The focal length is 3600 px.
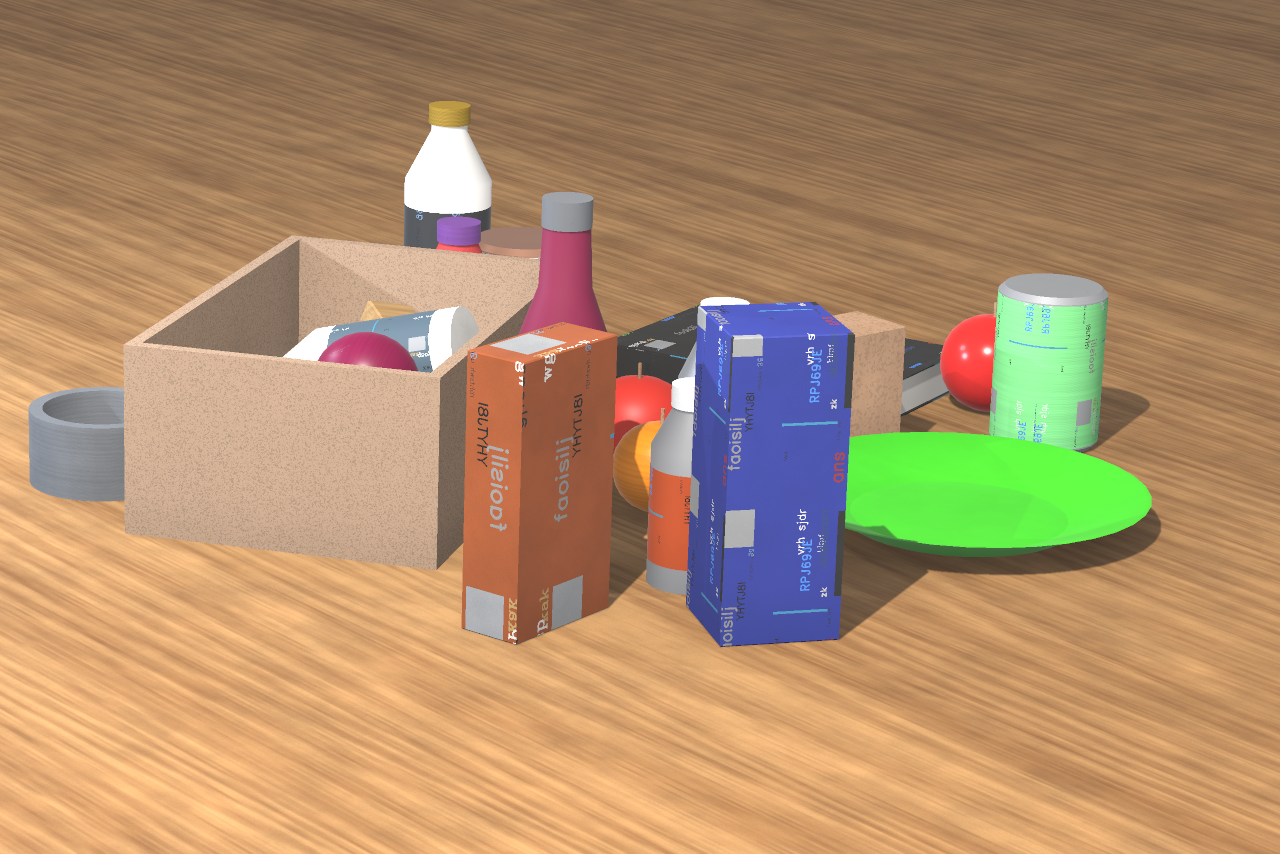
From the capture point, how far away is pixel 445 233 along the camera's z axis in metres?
2.443

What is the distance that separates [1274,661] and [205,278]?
105.7 centimetres

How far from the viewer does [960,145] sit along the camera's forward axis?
3.381 meters

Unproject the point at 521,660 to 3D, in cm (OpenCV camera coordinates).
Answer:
(-6.6, 13.1, 201.6)

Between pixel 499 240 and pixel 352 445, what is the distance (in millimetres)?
382

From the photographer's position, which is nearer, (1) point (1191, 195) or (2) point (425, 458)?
(2) point (425, 458)

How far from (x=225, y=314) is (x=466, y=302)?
0.608 ft

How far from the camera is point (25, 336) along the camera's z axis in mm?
2628

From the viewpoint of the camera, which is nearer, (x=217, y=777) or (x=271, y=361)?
(x=217, y=777)

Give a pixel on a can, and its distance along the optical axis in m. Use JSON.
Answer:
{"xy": [1049, 360], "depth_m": 2.407}

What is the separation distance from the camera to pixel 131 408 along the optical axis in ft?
7.155

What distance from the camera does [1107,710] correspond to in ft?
6.474

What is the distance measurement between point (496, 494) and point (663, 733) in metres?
0.189

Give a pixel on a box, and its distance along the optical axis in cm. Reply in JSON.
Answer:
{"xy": [769, 472], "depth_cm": 202.4}

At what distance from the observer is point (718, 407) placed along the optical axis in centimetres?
202.9

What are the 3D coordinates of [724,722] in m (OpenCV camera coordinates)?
(0.045, 0.159, 1.936)

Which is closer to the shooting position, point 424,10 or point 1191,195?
point 1191,195

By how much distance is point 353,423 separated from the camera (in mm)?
2147

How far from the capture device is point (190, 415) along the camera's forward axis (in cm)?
217.2
